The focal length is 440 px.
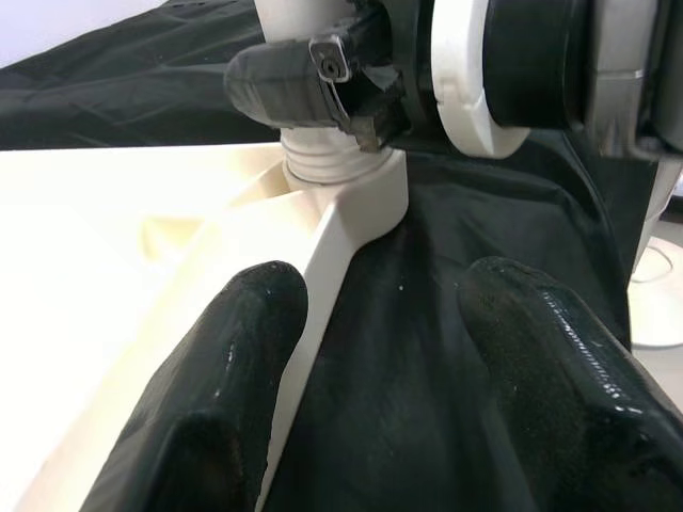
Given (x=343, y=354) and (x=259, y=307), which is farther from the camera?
(x=343, y=354)

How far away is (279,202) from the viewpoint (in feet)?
0.652

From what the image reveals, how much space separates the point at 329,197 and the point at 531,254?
3.75 inches

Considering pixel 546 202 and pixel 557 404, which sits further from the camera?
pixel 546 202

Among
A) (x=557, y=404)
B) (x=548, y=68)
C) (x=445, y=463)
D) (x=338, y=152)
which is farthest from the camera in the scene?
(x=338, y=152)

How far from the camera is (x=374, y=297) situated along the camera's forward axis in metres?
0.183

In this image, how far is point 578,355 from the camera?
6.1cm

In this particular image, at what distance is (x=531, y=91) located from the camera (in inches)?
3.95

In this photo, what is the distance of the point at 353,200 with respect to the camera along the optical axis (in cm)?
18.8

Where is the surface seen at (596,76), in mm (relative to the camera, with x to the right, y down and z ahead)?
(54, -39, 92)

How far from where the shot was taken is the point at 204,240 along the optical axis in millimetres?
195

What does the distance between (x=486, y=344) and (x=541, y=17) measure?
0.071 metres

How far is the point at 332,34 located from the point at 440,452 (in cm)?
12.2

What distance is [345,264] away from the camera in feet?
0.622

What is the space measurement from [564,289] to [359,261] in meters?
0.127

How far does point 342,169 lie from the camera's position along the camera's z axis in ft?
0.598

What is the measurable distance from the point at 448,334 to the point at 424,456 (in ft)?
0.157

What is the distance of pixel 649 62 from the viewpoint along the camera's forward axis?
0.279ft

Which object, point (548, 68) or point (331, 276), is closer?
point (548, 68)

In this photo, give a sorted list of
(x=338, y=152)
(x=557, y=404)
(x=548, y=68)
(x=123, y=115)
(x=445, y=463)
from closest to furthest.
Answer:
(x=557, y=404), (x=548, y=68), (x=445, y=463), (x=338, y=152), (x=123, y=115)

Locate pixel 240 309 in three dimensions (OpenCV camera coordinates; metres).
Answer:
(-0.017, 0.009, 0.072)

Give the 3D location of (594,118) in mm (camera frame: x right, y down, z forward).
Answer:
(57, -31, 98)

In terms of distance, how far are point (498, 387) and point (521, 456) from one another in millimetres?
12
